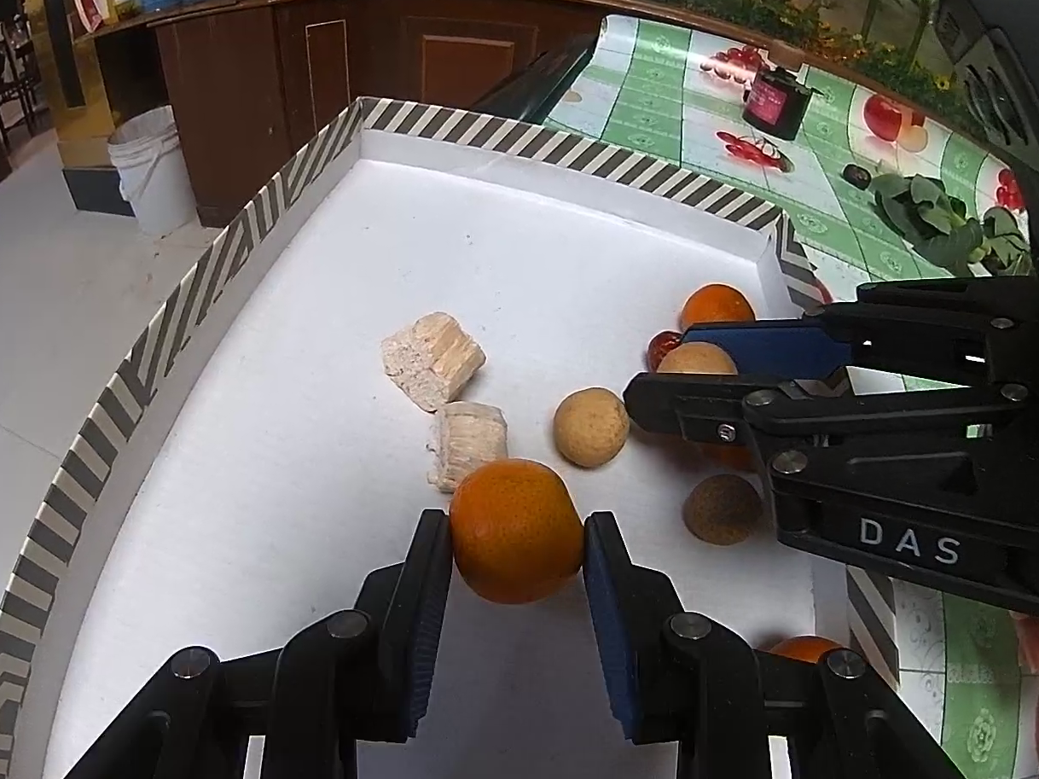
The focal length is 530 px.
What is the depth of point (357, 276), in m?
0.196
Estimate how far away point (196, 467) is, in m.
0.138
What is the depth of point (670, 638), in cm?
7.6
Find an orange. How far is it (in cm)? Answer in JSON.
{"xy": [513, 521], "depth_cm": 10.9}
